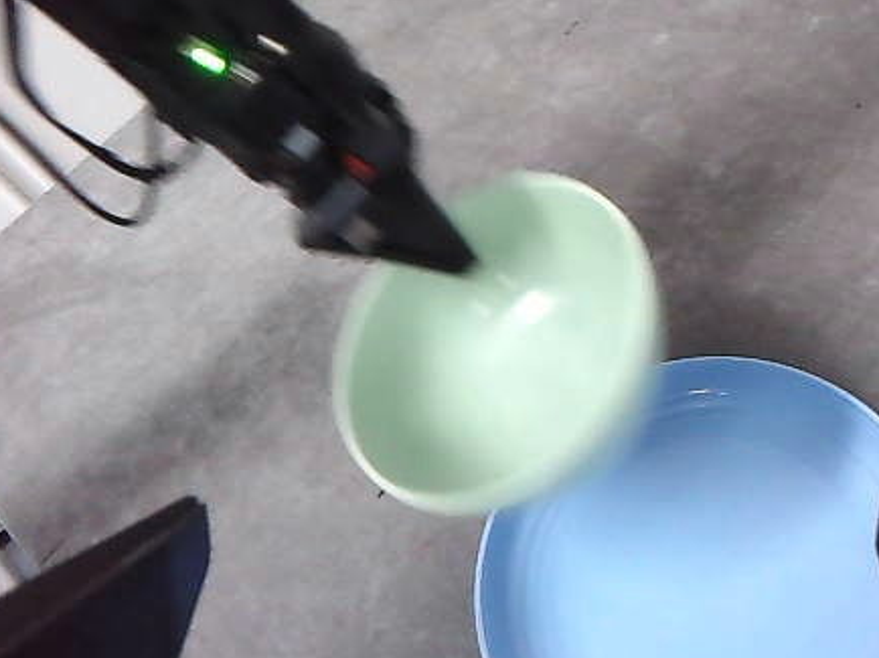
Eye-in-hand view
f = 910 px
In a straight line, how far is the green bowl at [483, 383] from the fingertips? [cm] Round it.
about 28 centimetres
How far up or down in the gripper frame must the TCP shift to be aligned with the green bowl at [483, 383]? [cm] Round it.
10 centimetres down
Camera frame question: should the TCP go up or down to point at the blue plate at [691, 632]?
down
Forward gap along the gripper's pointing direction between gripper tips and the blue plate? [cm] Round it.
about 20 centimetres
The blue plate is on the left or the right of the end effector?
right
